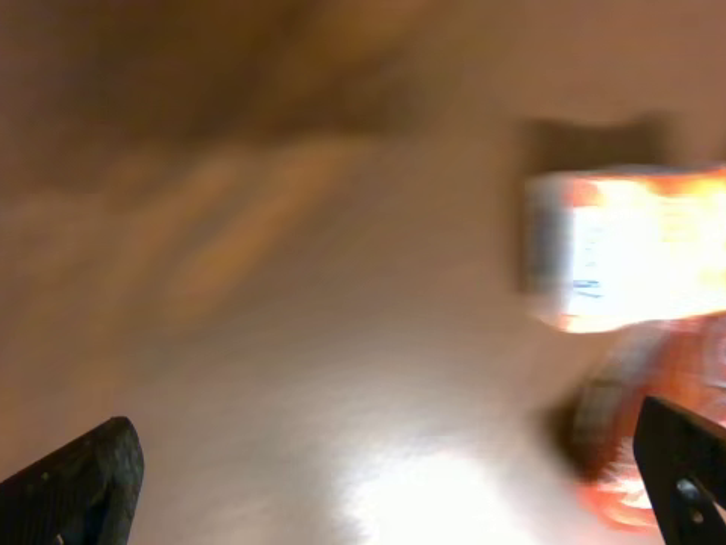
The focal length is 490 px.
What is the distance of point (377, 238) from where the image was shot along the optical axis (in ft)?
0.594

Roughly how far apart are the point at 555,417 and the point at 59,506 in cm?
18.3

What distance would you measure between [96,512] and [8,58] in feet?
0.470

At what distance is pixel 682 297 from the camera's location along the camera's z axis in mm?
172

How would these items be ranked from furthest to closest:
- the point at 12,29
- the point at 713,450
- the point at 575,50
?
1. the point at 575,50
2. the point at 12,29
3. the point at 713,450

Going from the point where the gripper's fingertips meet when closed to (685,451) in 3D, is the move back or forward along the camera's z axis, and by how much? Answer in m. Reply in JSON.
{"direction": "back", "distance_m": 0.018}

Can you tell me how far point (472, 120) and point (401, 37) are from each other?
1.55 inches

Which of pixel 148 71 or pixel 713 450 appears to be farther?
pixel 148 71

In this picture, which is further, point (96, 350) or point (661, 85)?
point (661, 85)

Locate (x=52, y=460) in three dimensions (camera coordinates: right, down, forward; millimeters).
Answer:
(-48, 29, 76)

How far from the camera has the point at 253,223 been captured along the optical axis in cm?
17.2

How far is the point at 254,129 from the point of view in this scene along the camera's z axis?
169 mm

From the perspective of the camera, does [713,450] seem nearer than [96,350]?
Yes

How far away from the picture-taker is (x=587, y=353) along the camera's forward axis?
0.203 meters

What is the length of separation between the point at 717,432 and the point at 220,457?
156 millimetres

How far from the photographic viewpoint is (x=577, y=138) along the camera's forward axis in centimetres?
19.1

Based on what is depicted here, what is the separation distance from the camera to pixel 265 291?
0.176m

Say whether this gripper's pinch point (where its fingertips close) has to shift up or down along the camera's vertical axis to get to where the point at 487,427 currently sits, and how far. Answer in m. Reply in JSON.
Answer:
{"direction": "down", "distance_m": 0.028}

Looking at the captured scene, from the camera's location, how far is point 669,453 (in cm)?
8.1

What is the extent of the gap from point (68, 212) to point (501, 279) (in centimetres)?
15.5

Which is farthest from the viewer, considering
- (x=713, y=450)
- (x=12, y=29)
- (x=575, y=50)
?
(x=575, y=50)

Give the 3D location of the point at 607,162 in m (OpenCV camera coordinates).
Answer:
(0.099, -0.044, 0.195)

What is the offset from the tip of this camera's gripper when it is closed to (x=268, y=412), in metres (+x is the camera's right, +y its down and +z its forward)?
(-0.037, 0.017, 0.086)

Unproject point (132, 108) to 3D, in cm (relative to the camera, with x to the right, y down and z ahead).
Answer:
(-7.5, -5.4, 16.1)

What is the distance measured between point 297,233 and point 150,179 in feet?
0.170

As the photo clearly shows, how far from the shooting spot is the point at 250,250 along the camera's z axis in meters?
0.173

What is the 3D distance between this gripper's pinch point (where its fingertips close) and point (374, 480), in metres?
0.107
